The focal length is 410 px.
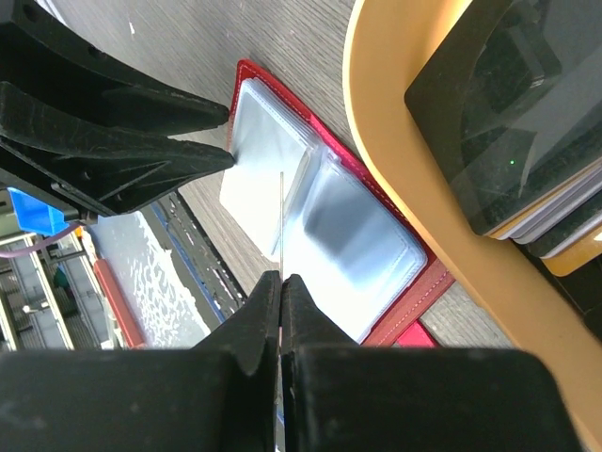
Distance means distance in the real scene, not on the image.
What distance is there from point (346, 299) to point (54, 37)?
7.56 inches

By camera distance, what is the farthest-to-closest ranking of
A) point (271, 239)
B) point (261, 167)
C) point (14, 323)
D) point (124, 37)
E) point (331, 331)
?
1. point (14, 323)
2. point (124, 37)
3. point (271, 239)
4. point (261, 167)
5. point (331, 331)

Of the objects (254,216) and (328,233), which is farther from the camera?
(254,216)

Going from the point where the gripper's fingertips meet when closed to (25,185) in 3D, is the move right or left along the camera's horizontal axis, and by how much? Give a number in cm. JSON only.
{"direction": "left", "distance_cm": 12.8}

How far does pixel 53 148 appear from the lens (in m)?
0.174

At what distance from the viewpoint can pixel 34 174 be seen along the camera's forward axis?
7.67 inches

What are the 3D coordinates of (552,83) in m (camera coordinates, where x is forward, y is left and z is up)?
(0.092, -0.056, 0.032)

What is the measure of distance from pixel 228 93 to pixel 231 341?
0.208 meters

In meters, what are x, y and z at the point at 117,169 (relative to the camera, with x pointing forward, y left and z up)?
(0.222, 0.102, 0.031)

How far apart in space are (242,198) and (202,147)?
0.148 feet

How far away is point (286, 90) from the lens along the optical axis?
20.9cm

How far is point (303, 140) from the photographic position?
0.641 ft

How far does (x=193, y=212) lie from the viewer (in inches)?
14.56

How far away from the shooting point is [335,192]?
19.2 cm

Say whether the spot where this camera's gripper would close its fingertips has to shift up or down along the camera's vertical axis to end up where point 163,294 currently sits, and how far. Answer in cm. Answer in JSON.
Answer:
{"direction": "down", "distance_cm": 7.1}

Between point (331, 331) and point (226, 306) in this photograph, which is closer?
point (331, 331)

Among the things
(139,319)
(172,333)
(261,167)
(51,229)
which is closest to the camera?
(261,167)

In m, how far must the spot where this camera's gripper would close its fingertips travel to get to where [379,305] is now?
0.063

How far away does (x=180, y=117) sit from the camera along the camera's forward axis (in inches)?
9.48

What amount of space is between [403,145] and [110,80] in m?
0.162

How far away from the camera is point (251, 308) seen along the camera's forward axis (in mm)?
103

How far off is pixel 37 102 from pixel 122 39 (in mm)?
244

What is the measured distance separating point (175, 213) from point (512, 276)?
0.347m

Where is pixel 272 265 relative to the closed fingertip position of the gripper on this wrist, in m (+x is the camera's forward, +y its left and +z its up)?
(0.133, 0.012, -0.007)

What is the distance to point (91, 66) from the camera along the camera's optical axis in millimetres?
202

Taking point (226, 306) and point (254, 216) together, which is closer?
point (254, 216)

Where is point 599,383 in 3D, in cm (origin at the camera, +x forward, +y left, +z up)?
(10.4, -7.5, -4.0)
